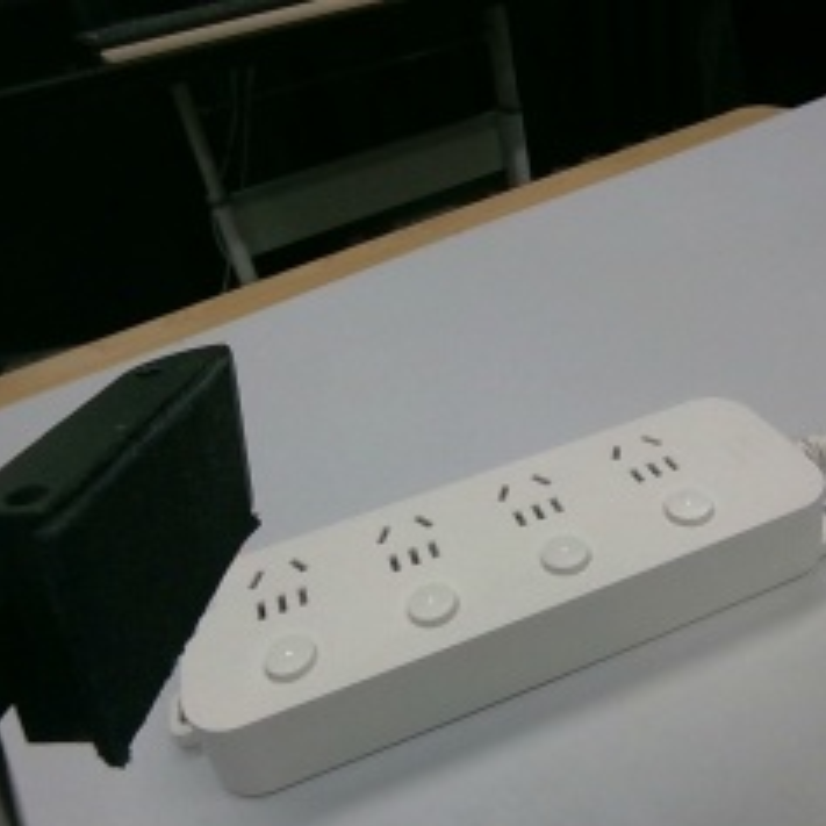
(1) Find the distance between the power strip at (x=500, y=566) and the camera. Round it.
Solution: 23 cm
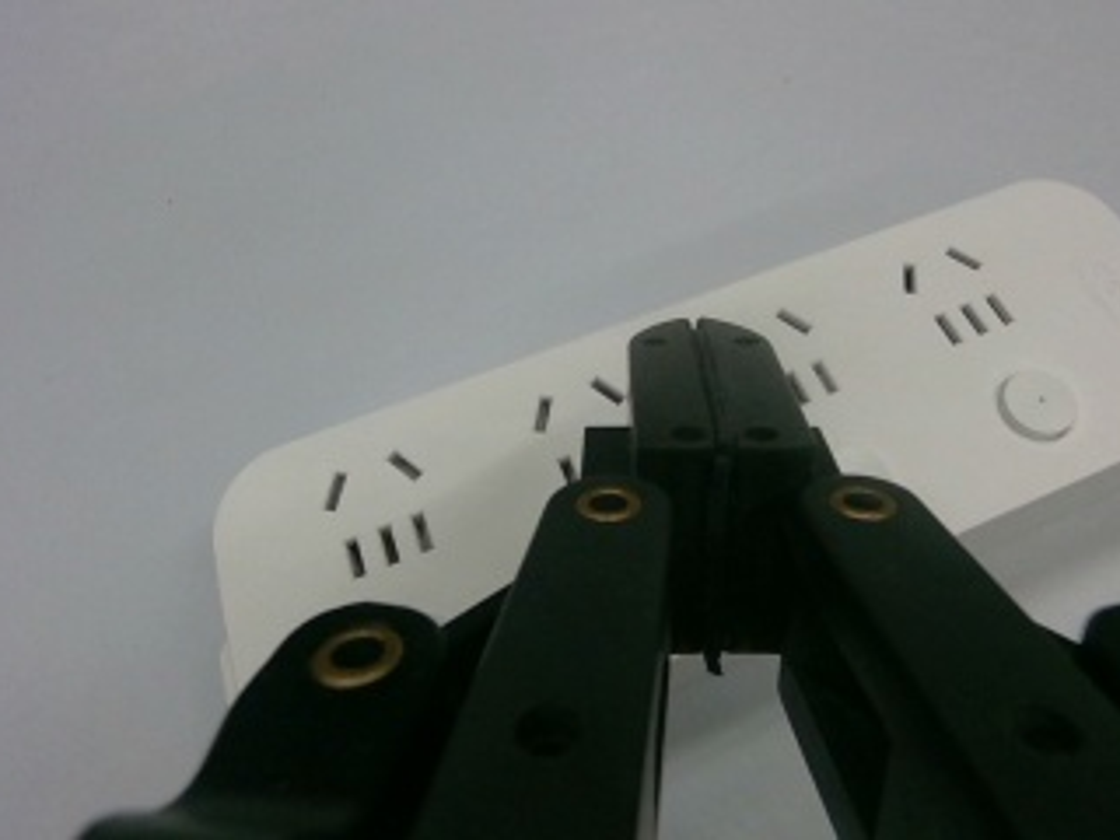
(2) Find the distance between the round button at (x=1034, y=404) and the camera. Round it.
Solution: 15 cm
